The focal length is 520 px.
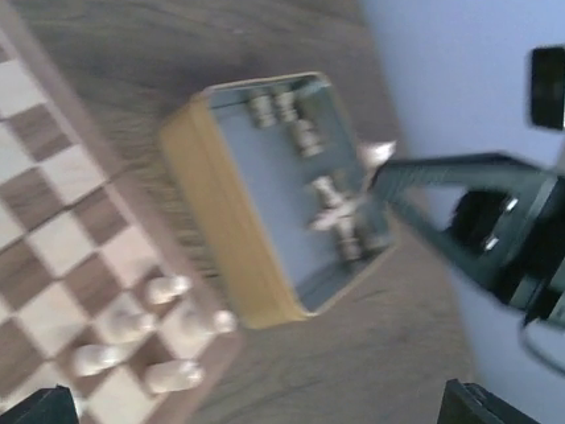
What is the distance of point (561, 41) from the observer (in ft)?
2.19

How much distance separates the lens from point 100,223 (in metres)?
0.30

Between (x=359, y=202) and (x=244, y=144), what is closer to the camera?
(x=244, y=144)

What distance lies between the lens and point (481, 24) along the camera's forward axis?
0.72m

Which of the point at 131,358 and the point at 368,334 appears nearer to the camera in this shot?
the point at 131,358

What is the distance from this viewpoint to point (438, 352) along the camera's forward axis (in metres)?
0.61

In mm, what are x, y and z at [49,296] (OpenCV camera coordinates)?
(-123, 45, 266)

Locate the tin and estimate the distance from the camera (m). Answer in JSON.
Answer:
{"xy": [226, 237], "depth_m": 0.374}

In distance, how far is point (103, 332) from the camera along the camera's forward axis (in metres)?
0.28

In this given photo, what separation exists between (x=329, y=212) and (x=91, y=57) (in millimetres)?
257

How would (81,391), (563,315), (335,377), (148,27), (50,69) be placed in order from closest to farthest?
(563,315) < (81,391) < (50,69) < (148,27) < (335,377)

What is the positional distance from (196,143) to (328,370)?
232mm

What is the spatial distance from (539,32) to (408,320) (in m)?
0.41

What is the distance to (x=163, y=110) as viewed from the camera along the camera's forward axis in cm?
40.6

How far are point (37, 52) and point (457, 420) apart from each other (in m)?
0.31

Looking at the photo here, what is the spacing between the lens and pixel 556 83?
260 millimetres

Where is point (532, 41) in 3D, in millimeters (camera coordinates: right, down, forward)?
(322, -219, 686)

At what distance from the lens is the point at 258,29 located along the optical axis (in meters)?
0.55
